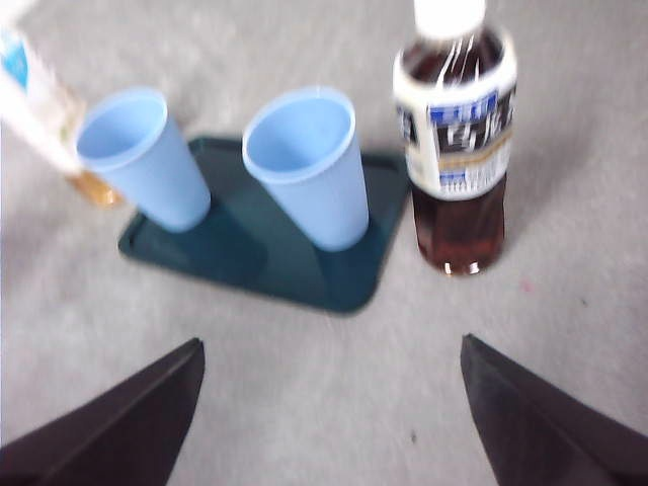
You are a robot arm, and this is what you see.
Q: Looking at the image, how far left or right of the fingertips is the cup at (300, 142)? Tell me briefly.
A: Estimate: 26 mm to the left.
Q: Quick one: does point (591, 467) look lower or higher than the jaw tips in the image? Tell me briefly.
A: Point (591, 467) is lower in the image.
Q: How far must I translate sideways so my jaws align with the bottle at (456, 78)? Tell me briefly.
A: Just about 56 mm to the right.
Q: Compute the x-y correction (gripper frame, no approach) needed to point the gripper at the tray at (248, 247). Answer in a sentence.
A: It's 76 mm to the left and 83 mm down in the gripper's frame.
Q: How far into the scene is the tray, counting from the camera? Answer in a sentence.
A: I'd estimate 414 mm.
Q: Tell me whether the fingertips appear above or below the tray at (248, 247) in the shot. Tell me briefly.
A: In the shot, the fingertips are below the tray at (248, 247).
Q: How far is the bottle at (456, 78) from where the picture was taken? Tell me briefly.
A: About 210 mm from the camera.
